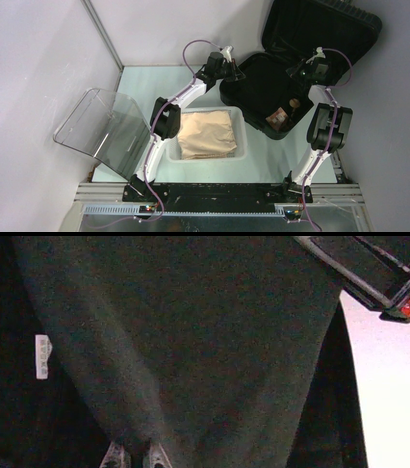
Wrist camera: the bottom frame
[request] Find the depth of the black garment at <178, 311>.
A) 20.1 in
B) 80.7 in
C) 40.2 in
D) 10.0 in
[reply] D
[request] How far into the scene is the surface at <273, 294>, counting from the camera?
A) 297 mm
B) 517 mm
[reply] A
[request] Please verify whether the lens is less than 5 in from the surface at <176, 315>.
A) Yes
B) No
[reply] B
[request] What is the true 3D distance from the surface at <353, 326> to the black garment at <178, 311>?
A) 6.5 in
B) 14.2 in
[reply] B
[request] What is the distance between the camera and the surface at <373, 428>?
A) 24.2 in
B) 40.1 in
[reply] A
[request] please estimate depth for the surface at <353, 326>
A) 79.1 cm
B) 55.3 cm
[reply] B
